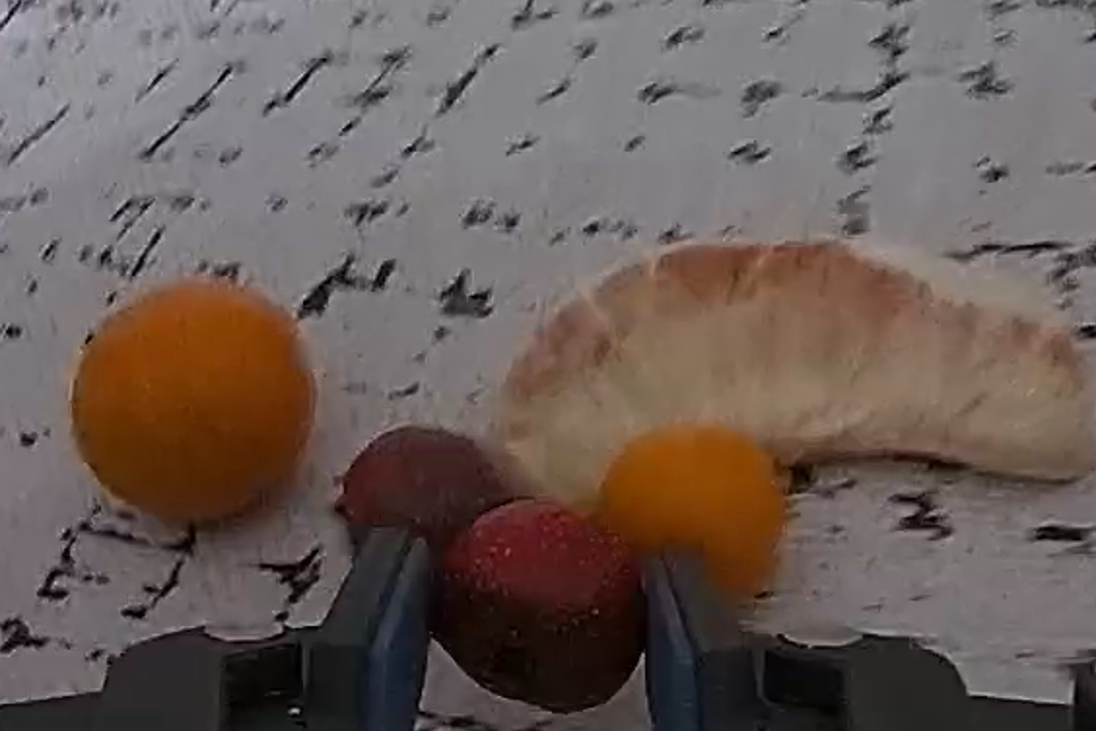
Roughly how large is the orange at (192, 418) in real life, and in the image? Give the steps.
Actual size ≈ 3.6 cm
Endpoints: (192, 280), (192, 522)
Apparent size = 522 − 280 = 242 px
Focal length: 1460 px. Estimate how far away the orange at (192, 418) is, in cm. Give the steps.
Depth = focal length × actual size ÷ apparent size = 1460 × 3.6 ÷ 242 = 21.7 cm
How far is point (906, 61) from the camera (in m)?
0.273
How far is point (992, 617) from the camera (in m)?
0.172
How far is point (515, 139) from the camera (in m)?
0.278
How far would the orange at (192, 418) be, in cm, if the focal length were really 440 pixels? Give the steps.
Depth = focal length × actual size ÷ apparent size = 440 × 3.6 ÷ 242 = 6.5 cm
